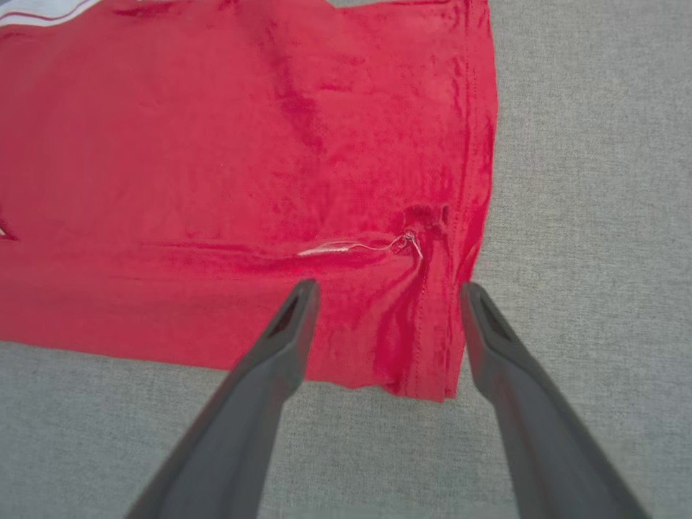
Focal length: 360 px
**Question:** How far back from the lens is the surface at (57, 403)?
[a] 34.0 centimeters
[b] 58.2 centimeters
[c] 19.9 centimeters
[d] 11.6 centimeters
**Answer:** [c]

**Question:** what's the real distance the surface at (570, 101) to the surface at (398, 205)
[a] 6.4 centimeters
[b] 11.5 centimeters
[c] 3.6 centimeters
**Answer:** [b]

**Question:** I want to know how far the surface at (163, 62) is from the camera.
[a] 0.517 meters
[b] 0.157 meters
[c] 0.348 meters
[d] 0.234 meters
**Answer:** [d]

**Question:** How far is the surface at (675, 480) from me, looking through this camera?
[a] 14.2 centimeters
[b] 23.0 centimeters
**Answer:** [a]

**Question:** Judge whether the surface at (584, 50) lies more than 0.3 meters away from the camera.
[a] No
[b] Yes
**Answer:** [a]

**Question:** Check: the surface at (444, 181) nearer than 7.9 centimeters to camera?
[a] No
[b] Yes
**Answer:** [a]

